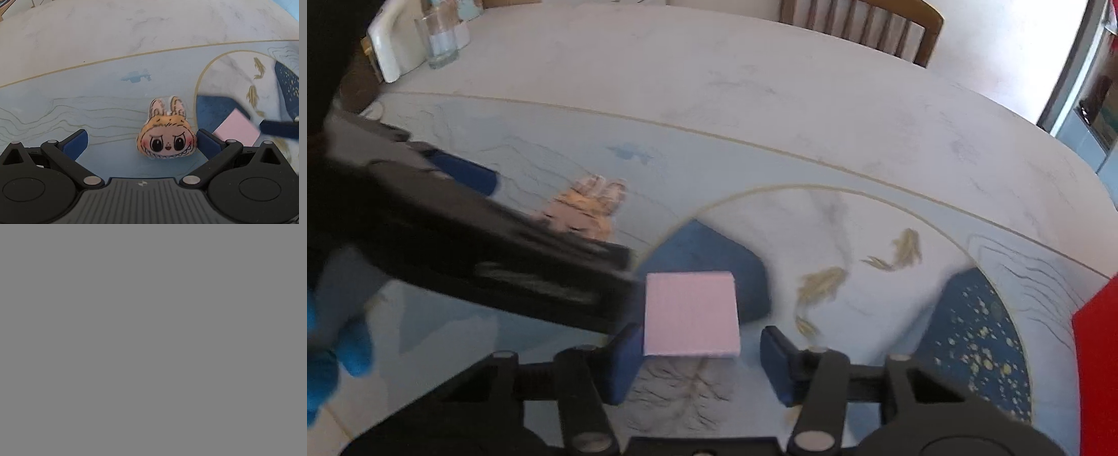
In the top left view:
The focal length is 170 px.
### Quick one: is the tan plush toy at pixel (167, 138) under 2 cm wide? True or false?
False.

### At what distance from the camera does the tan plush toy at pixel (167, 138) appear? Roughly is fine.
About 13 cm.

